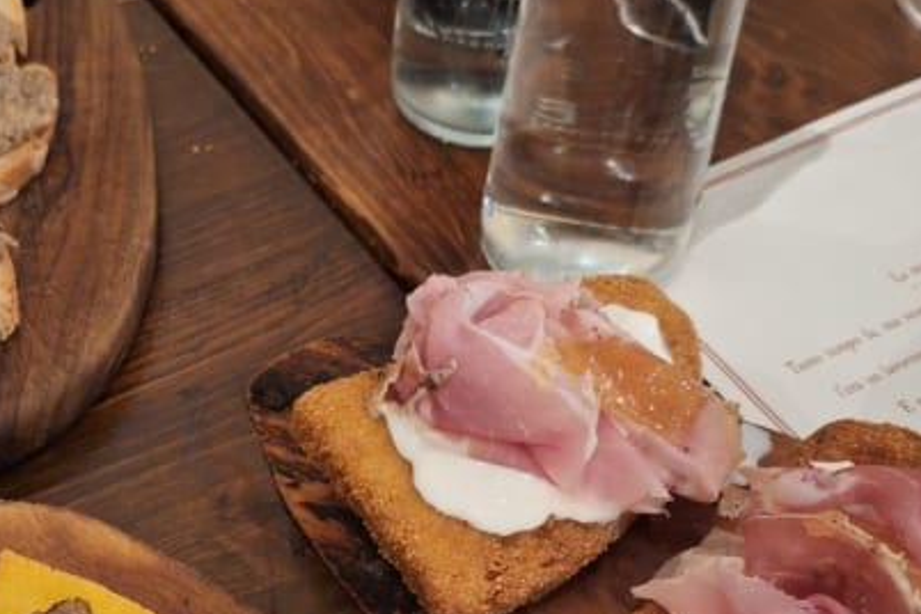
- What is the true 3D distance from the prosciutto slice located at (557,392) to the long wooden board located at (44,230)? No need to be exact.
- Around 7 in
